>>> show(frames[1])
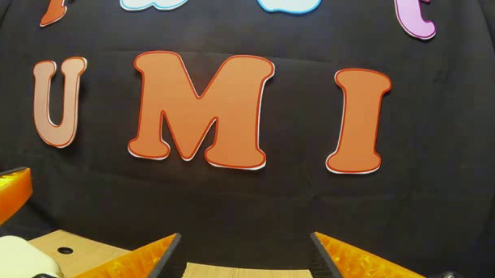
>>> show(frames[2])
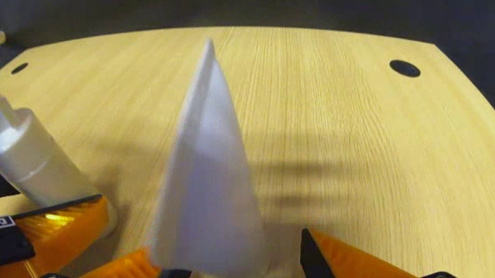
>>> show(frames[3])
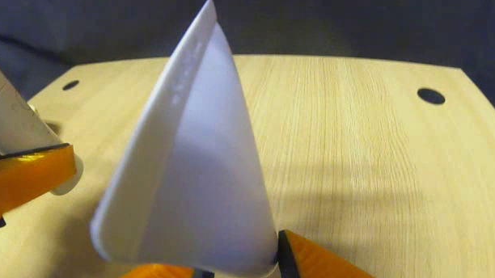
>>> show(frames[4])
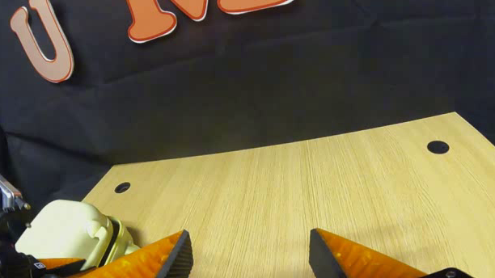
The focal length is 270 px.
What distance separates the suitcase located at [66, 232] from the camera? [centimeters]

about 29.0 centimeters

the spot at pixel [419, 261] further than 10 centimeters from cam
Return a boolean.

true

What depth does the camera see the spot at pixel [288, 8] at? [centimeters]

about 41.4 centimeters

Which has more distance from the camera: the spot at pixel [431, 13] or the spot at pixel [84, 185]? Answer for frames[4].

the spot at pixel [84, 185]

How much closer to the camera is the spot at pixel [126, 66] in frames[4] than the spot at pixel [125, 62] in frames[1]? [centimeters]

8.2 centimeters

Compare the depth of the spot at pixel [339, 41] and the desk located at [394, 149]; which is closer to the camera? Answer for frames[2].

the desk located at [394, 149]

